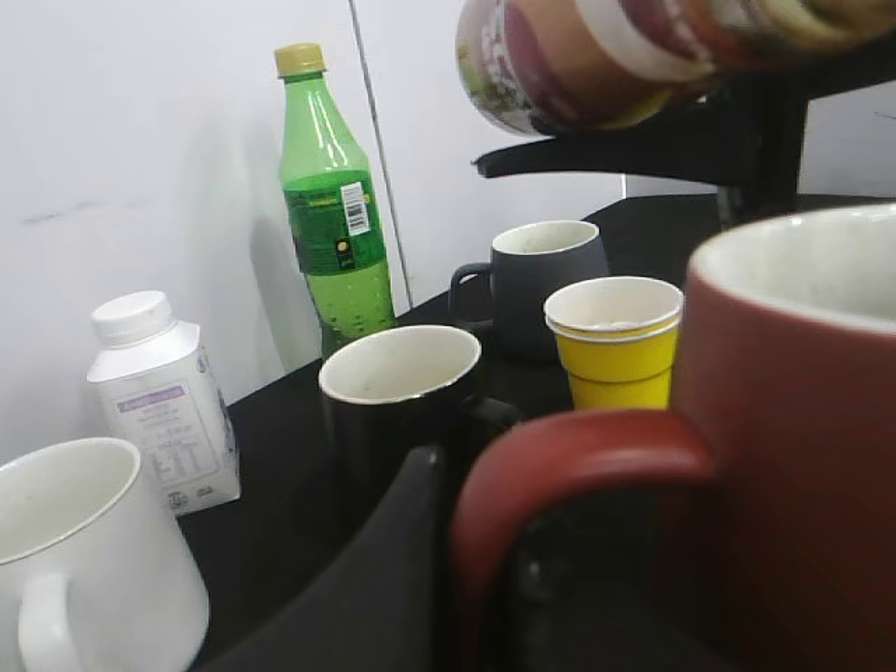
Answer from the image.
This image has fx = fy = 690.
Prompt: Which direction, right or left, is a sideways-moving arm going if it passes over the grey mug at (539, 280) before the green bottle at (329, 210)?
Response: left

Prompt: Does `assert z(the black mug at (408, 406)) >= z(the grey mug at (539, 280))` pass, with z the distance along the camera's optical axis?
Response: no

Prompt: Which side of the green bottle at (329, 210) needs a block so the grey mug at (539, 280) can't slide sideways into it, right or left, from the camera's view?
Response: right

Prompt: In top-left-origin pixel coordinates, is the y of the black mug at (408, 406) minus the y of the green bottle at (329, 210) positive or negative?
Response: positive

